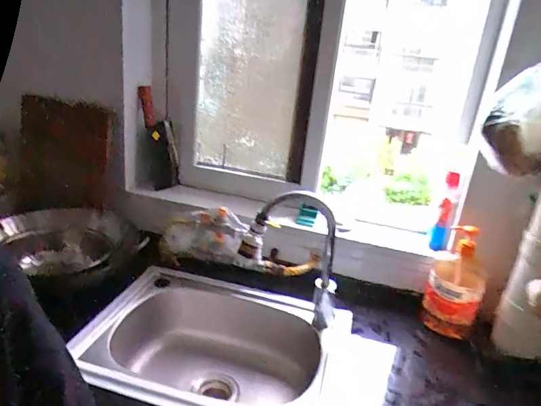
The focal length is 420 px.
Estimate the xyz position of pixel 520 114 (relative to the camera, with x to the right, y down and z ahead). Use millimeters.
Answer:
(392, -139, 665)

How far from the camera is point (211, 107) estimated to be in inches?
44.18

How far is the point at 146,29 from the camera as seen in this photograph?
1019mm

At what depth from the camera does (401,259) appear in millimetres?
1047

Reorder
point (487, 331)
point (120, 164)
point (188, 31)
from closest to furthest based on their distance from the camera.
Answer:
point (487, 331), point (188, 31), point (120, 164)

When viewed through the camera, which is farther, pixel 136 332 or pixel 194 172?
pixel 194 172

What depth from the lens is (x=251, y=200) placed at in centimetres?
119.9

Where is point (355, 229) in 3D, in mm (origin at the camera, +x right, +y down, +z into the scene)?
(226, 69, 1125)

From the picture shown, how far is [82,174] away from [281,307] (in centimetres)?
61.5

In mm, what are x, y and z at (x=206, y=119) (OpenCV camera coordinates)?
(-174, -228, 1154)

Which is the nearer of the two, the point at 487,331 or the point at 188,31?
the point at 487,331

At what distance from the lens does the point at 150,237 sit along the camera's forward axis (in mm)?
1092

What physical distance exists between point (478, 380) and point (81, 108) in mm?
1151

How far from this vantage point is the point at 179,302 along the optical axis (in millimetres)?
1074

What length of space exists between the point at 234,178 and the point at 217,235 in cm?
21.9

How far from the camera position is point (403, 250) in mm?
1062

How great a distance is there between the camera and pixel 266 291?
3.437 ft

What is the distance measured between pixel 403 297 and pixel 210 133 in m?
0.663

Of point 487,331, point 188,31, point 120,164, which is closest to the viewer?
point 487,331

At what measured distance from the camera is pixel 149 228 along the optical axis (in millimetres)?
1093

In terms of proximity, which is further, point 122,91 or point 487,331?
point 122,91

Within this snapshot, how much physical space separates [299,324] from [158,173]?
1.899 ft

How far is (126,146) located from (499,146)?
900 mm
